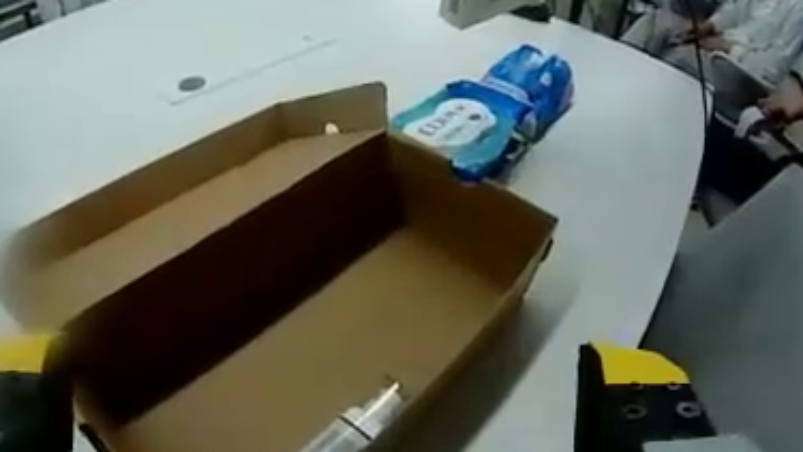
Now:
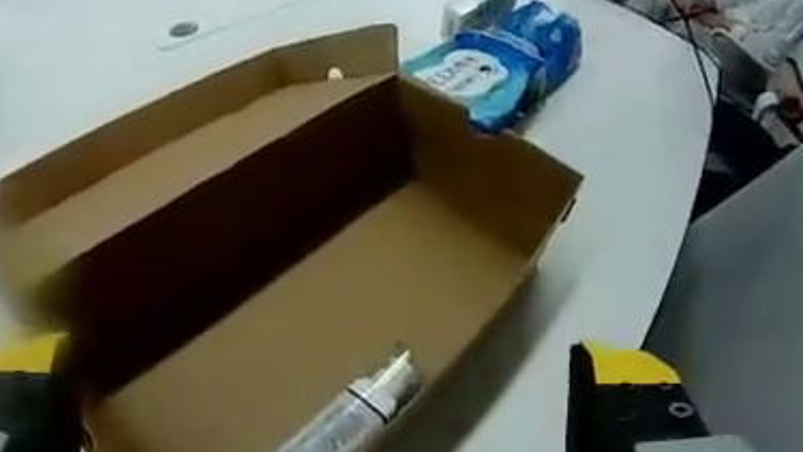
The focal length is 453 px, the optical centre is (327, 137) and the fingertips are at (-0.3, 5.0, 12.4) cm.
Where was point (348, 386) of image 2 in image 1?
[341, 415]
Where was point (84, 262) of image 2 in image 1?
[107, 305]
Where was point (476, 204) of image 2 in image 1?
[462, 247]
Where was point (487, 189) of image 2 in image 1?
[470, 233]
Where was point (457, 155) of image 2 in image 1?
[442, 203]
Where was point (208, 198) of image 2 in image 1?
[218, 246]
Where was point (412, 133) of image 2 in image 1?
[401, 185]
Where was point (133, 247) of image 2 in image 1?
[150, 292]
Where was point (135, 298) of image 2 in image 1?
[151, 337]
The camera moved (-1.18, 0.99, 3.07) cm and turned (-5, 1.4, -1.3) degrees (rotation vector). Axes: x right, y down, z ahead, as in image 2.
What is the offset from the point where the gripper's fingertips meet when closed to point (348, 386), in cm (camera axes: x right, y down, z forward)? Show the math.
Same point in image 1: (341, 415)
Lens distortion: too large to triangulate
Estimated depth: about 23.3 cm
Right of the camera: about 1.2 cm
Down from the camera: about 14.4 cm
From the fingertips = (right, down, depth) - fingertips = (1.2, 14.4, 23.3) - (-0.3, 5.0, 12.4) = (1.5, 9.4, 10.9) cm
Between the fingers? no
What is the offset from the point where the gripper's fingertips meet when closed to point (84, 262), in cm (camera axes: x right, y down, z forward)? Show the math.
Same point in image 1: (107, 305)
Lens distortion: too large to triangulate
Estimated depth: about 19.8 cm
Right of the camera: about -12.2 cm
Down from the camera: about 6.3 cm
From the fingertips = (right, down, depth) - fingertips = (-12.2, 6.3, 19.8) - (-0.3, 5.0, 12.4) = (-11.9, 1.3, 7.4) cm
Between the fingers? no
